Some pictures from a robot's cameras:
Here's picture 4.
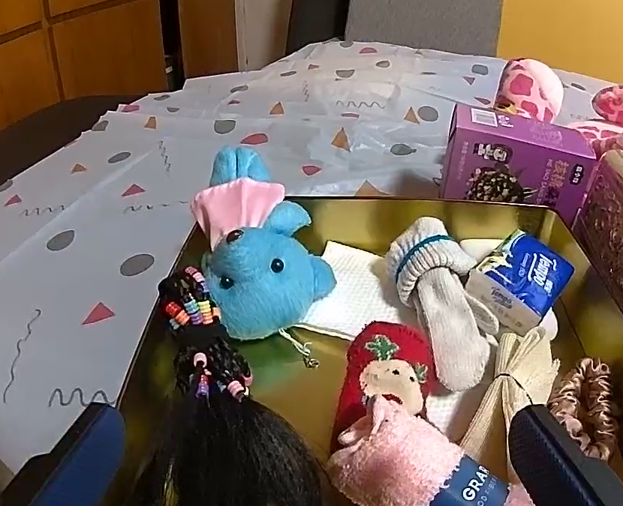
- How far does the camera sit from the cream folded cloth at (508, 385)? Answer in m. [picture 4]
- I'd estimate 0.228 m.
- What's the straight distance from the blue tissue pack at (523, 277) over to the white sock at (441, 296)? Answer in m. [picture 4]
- ~0.055 m
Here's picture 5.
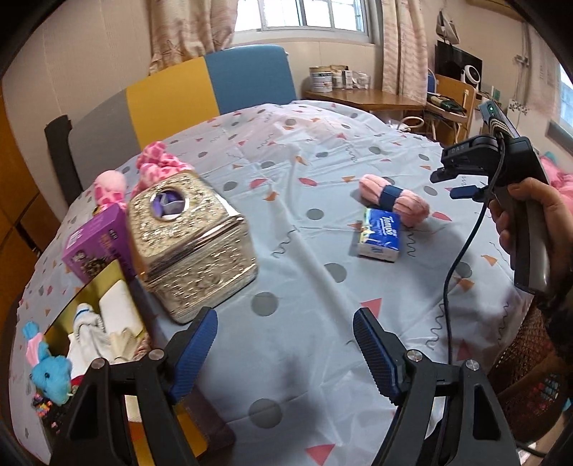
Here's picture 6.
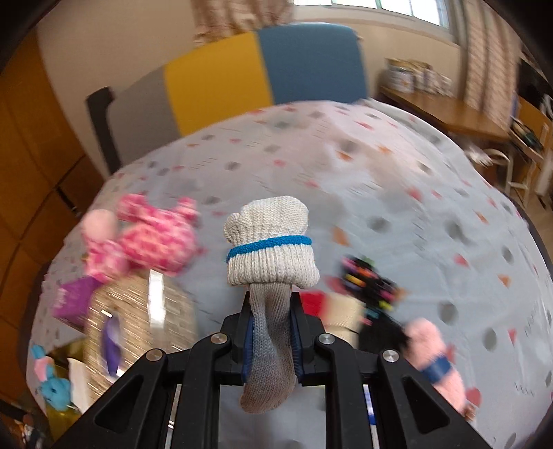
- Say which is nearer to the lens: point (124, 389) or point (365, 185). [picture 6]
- Should be point (124, 389).
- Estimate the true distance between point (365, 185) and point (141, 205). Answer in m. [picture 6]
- It comes to 0.353 m.
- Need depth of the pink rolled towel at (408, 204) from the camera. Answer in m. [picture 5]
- Looks like 0.292 m.
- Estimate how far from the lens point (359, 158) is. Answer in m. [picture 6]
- Maybe 0.356 m.
